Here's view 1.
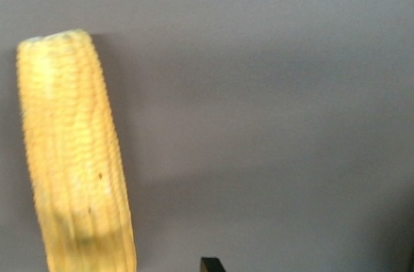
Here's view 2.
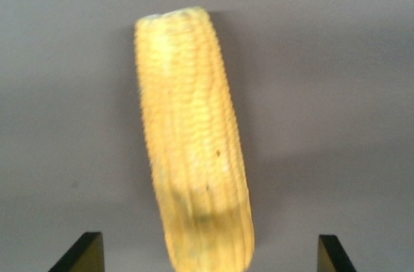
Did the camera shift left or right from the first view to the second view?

left

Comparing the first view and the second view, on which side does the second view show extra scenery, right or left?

left

